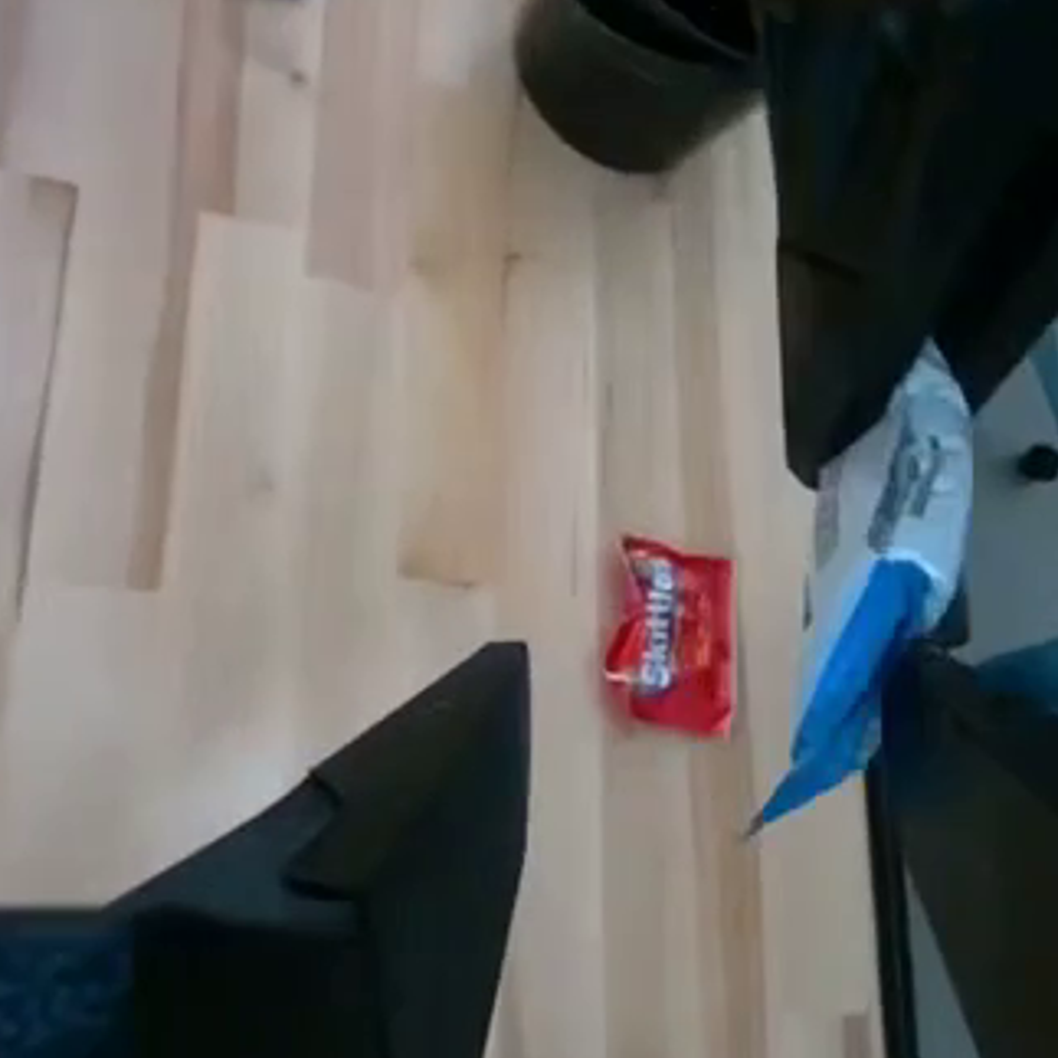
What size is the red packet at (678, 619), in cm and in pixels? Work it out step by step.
Actual size ≈ 7.7 cm
Opposite edges: (661, 725), (690, 554)
Size in the image = √((690 − 661)² + (725 − 554)²) = 173 px
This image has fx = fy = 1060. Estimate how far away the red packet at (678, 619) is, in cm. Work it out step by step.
Depth = focal length × actual size ÷ size in the image = 1060 × 7.7 ÷ 173 = 47.2 cm
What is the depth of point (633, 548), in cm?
46.4
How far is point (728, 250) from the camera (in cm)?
54.7
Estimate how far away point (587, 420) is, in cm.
48.1
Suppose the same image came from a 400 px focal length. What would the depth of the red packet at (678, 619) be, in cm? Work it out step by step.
Depth = focal length × actual size ÷ size in the image = 400 × 7.7 ÷ 173 = 17.8 cm
